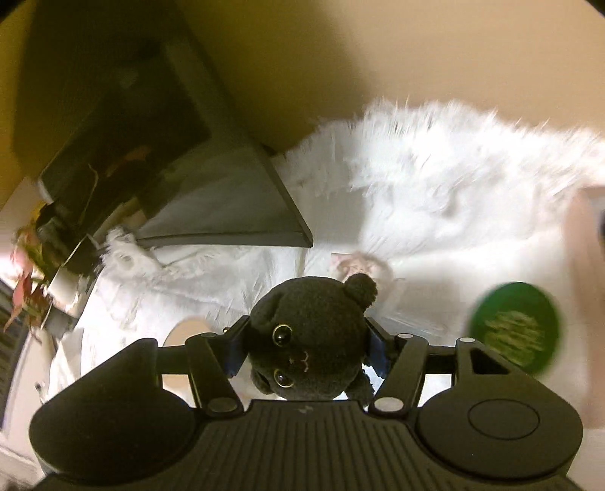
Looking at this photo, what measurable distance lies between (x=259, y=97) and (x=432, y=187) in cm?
20.6

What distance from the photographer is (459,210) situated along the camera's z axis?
23.3cm

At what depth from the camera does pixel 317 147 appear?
27.5 centimetres

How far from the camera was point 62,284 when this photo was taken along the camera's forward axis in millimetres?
733

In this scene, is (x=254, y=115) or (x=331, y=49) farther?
(x=254, y=115)

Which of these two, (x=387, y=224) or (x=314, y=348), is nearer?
(x=314, y=348)

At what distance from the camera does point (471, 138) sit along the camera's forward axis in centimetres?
20.3

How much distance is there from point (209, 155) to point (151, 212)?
0.17 m

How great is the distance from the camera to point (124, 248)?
1.514ft

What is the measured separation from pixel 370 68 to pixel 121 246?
1.652 ft

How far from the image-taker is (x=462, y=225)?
0.24m

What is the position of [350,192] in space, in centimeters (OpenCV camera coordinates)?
(4.6, -6.5, 27.7)

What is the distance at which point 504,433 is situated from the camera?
0.04 m

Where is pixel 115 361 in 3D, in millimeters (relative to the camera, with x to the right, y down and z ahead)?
(-57, 31, 68)

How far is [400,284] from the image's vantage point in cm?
28.2

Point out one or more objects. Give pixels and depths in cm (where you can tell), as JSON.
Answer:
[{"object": "dark monitor", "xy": [212, 196]}, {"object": "black plush cat", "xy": [308, 340], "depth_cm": 10.2}, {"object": "white cloth", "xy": [434, 196], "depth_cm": 23.3}, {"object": "small pink plush", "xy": [357, 264], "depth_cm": 30.2}]

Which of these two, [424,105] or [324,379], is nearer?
[324,379]

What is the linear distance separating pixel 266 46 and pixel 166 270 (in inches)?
15.14
